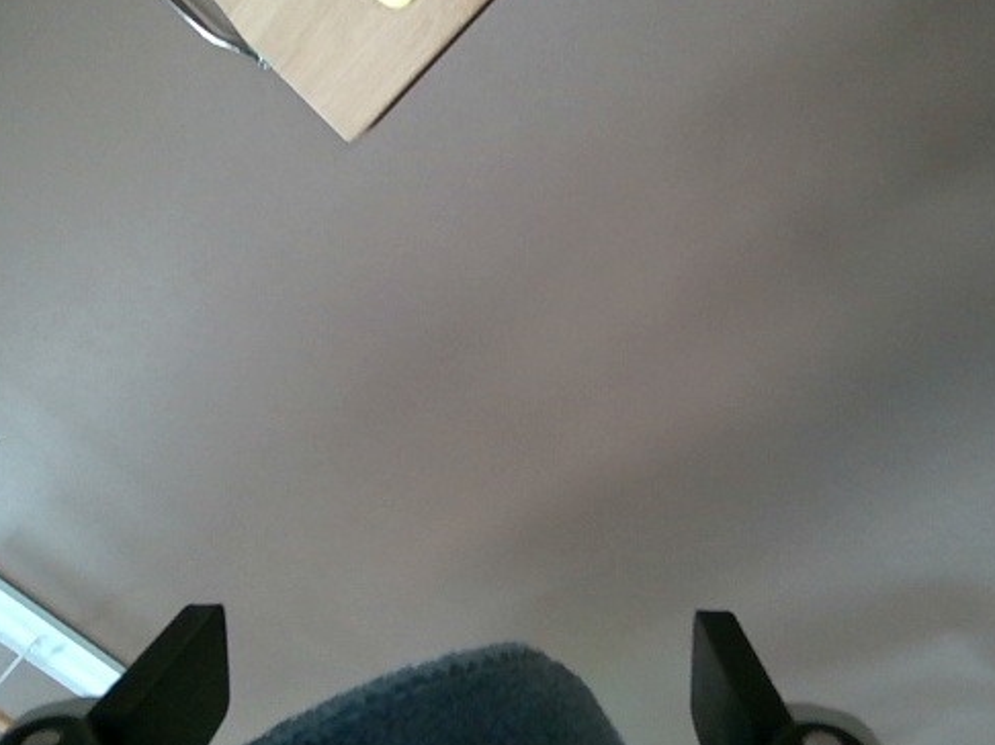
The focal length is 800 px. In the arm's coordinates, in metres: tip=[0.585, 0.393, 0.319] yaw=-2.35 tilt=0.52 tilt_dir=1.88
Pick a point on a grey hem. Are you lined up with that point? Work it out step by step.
Grey hem: at (443, 743)
Spot straight below the gripper: (642, 134)
Error right in the image ~ 0.000 m
Error up in the image ~ -0.017 m
Image right, in the arm's axes = (cos(yaw), sin(yaw)) = (cos(-2.35), sin(-2.35)) = (-0.703, -0.711)
Image up, in the arm's axes = (-sin(yaw), cos(yaw)) = (0.711, -0.703)
Move = error right * image right + error up * image up = 0.000 * (-0.703, -0.711) + (-0.017) * (0.711, -0.703) = (-0.012, 0.012) m
Goal = tip + move = (0.585, 0.393) + (-0.012, 0.012) = (0.573, 0.405) m
Length of the move = sqrt((-0.012)**2 + 0.012**2) = 0.017 m
Lined up (within 0.02 m)? 0.017 < 0.02, so yes
